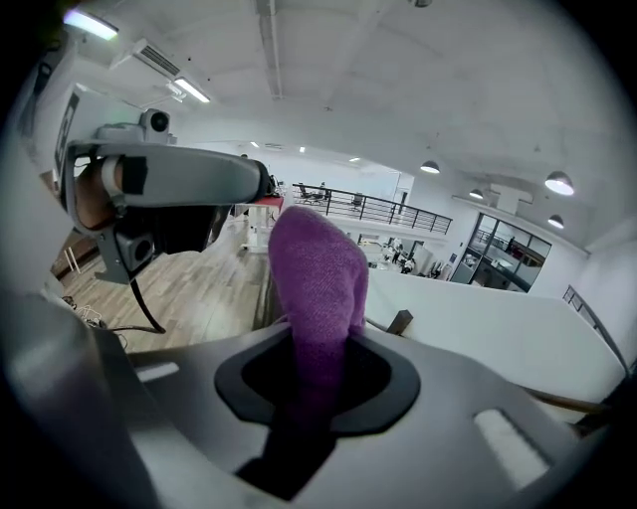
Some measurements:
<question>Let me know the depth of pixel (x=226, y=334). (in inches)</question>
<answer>38.6</answer>
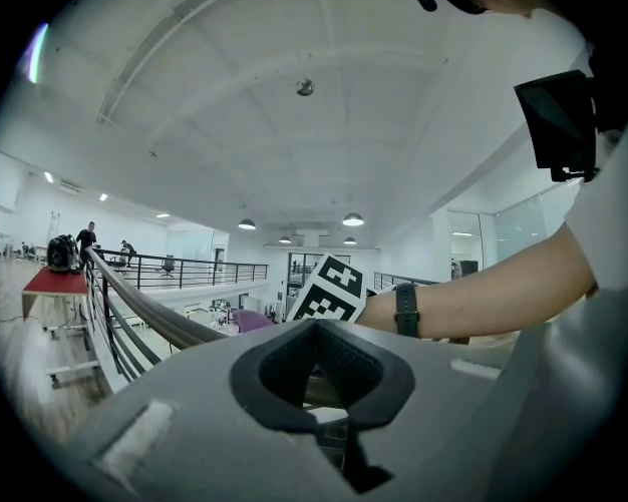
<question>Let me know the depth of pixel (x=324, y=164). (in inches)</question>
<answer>128.6</answer>
